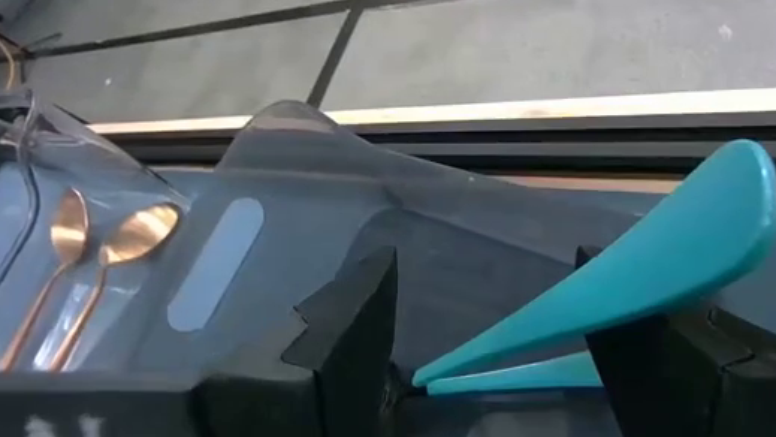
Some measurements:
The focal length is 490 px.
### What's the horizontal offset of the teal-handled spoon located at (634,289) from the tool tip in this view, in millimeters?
right: 17 millimetres

